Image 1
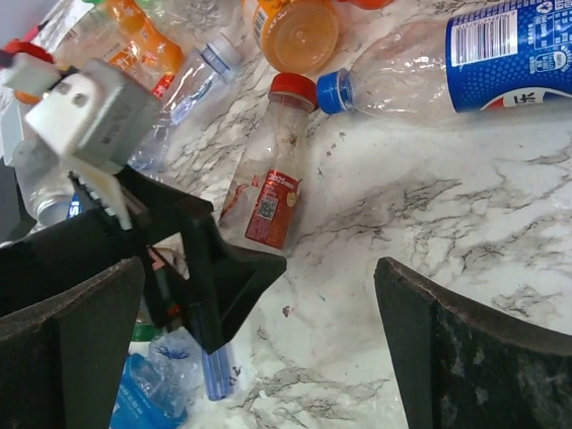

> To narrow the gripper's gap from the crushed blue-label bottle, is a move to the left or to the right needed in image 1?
right
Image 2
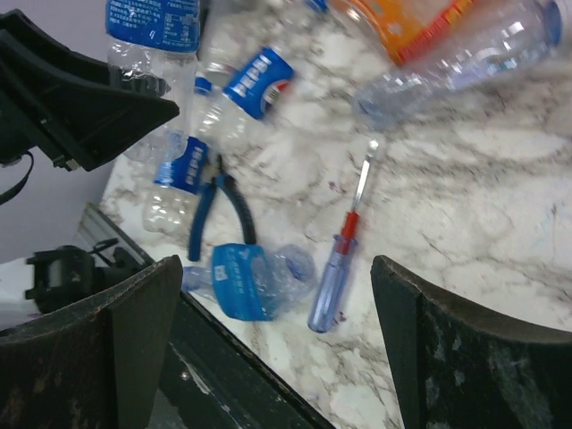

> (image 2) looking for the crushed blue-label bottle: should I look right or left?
left
